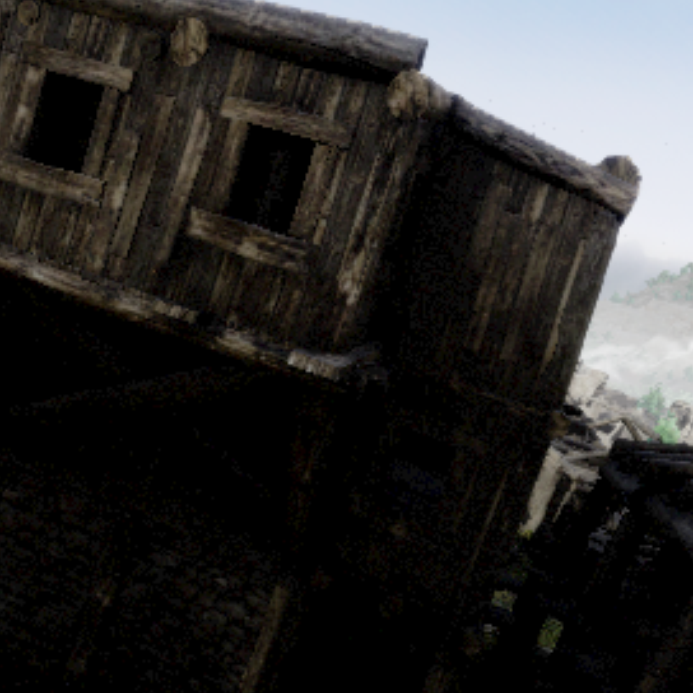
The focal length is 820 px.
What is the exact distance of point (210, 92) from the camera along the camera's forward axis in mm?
8384

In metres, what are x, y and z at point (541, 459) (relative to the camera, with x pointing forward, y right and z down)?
(10.20, 2.25, 1.40)

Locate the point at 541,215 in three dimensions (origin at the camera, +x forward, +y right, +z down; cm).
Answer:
(1021, 216, -147)

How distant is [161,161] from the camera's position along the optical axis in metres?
8.45

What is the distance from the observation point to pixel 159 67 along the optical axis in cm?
846

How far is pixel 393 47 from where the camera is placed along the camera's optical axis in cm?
809

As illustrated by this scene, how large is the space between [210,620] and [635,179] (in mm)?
7447

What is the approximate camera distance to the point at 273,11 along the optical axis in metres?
8.29

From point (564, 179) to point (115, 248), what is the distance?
204 inches

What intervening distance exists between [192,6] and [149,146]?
1383mm

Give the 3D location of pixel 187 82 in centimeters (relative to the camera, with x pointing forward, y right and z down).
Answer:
(842, -166, -264)

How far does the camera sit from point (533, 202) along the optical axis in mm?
10234

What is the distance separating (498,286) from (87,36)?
537 centimetres

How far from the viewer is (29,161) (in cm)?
858

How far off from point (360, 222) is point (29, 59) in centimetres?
399

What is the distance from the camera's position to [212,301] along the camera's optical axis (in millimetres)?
8342

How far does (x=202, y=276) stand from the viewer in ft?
27.4

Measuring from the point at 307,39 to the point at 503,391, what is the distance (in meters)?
4.60
